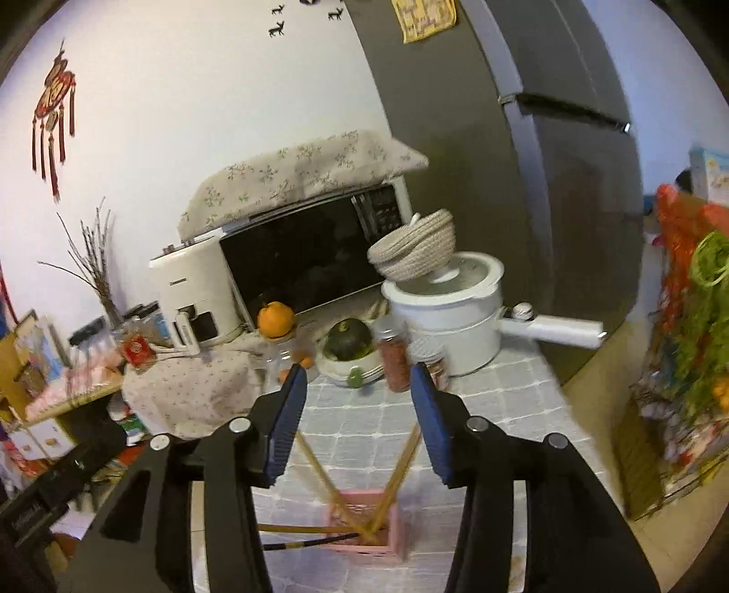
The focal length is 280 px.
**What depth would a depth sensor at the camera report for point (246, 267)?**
63.0cm.

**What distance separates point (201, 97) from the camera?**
69.5cm.

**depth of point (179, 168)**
76.6cm.

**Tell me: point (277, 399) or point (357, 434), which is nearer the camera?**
Point (277, 399).

